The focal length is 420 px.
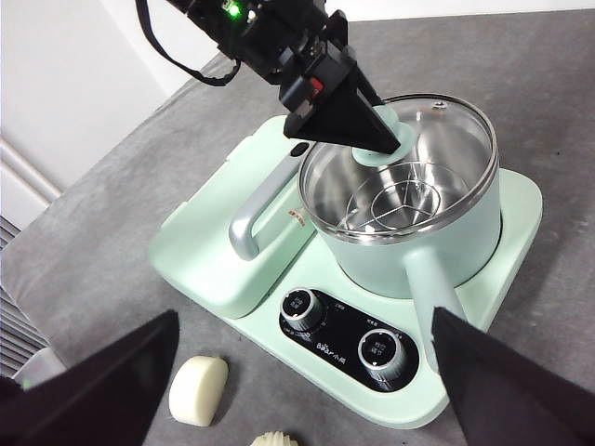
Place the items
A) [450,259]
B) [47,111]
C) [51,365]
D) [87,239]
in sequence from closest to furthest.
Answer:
1. [450,259]
2. [51,365]
3. [87,239]
4. [47,111]

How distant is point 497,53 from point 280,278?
0.461m

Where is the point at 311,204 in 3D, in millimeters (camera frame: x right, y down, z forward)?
(6, -14, 349)

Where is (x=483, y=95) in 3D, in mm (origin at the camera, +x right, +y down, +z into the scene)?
(237, -168, 557)

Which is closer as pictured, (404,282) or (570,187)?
(404,282)

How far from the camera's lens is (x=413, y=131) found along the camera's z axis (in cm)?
31.7

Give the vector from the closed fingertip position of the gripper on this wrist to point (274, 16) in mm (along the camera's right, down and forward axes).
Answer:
(-19, -149, 122)

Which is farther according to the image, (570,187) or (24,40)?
(24,40)

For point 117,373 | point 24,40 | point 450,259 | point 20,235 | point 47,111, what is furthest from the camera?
point 47,111

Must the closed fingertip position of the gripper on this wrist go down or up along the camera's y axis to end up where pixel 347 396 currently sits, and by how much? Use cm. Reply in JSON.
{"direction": "down", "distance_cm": 10.3}

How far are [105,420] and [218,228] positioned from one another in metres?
0.370

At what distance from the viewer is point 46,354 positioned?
56.4 cm

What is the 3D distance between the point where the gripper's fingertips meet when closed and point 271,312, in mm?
279

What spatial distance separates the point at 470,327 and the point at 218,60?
1005 mm

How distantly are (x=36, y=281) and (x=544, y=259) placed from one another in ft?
2.367

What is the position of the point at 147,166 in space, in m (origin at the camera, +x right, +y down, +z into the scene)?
(-0.296, -0.103, 0.789)

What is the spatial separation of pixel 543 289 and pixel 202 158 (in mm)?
560

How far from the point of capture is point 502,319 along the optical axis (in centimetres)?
36.5

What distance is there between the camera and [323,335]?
0.357m

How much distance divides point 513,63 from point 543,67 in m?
0.040

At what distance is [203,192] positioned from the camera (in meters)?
0.506

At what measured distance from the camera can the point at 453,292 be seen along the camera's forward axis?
0.273 metres

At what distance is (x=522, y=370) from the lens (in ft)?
0.279

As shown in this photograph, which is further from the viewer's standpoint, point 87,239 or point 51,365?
point 87,239

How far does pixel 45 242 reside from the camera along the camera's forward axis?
753 mm

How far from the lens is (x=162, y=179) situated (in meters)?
0.738

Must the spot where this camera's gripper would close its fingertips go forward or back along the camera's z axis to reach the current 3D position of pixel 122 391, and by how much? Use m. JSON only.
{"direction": "back", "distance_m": 0.032}
